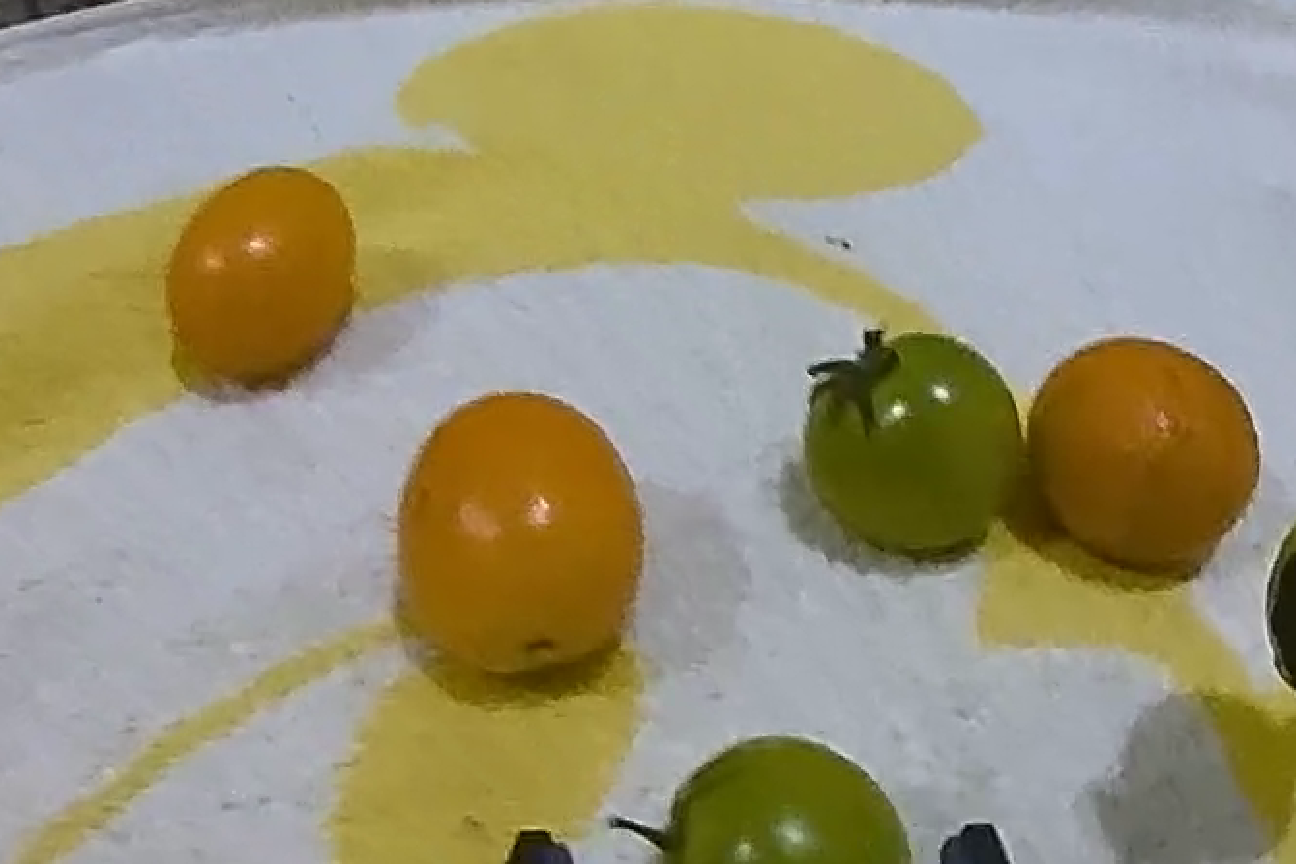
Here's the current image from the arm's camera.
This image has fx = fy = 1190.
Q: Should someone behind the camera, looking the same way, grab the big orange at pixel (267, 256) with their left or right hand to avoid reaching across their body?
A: left
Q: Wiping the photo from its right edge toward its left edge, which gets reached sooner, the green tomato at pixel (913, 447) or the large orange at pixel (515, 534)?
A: the green tomato
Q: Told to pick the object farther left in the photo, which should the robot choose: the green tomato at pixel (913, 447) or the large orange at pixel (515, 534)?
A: the large orange
